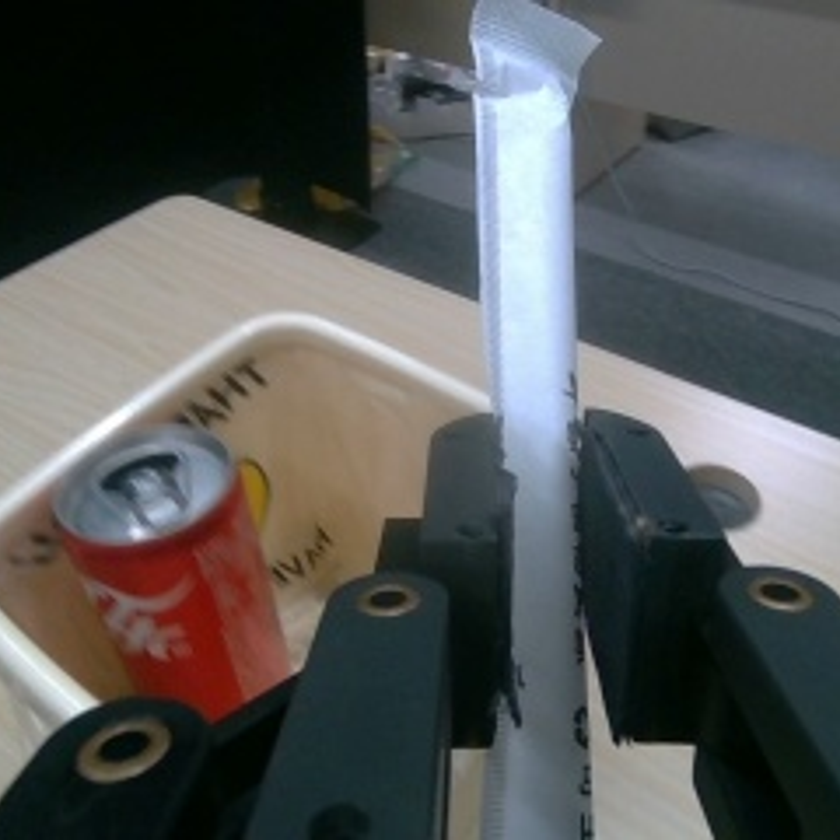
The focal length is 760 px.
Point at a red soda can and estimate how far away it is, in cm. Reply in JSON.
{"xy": [173, 586], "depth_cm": 22.9}
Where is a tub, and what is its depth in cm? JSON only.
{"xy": [43, 526], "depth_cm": 24.9}
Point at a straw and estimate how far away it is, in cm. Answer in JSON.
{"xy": [530, 264], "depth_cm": 10.0}
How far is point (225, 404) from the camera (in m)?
0.30
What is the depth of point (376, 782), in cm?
4.8
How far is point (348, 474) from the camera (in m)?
0.34
